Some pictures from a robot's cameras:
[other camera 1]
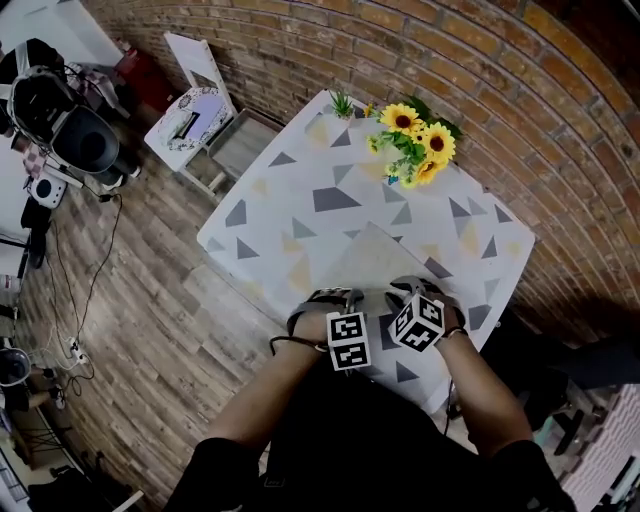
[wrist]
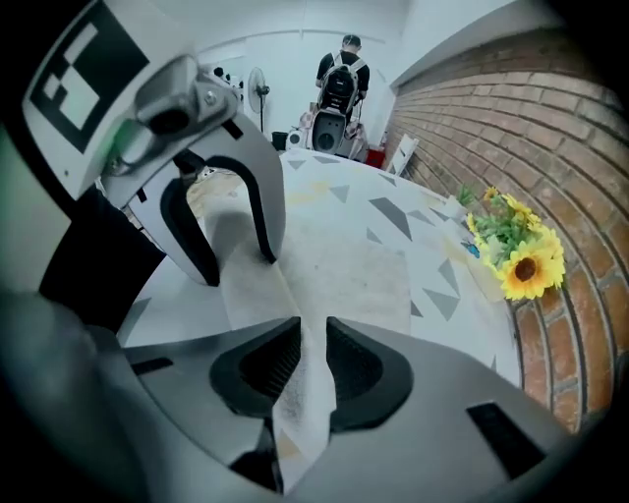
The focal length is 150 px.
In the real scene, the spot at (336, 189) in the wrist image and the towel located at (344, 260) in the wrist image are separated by 18 cm, point to point.
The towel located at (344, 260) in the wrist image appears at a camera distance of 18 cm.
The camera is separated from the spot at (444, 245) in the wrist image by 24 cm.
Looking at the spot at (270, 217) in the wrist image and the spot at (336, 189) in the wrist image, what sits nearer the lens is the spot at (270, 217) in the wrist image.
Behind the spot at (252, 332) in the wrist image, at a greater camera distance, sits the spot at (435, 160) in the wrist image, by 47 cm.
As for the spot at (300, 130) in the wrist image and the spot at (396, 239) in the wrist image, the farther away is the spot at (300, 130) in the wrist image.
